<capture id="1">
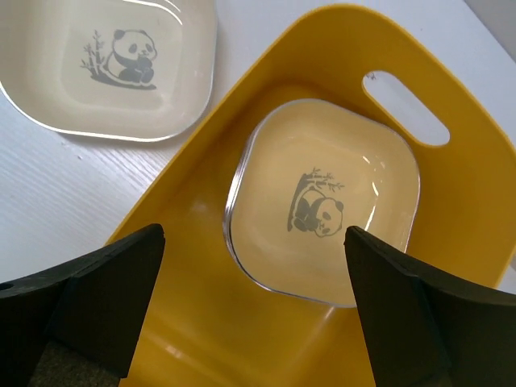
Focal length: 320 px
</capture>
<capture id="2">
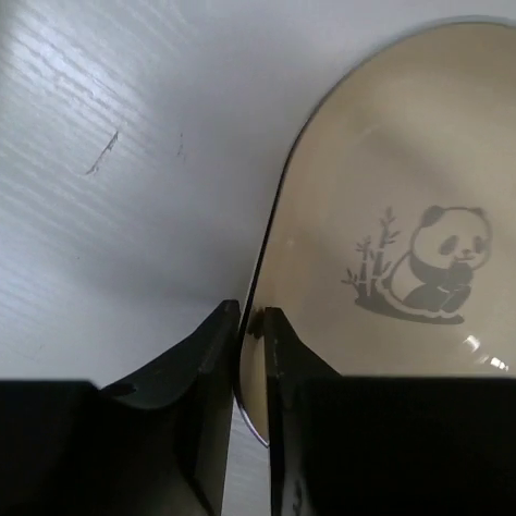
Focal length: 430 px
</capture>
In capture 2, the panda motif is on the right.
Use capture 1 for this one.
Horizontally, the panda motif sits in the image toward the left.
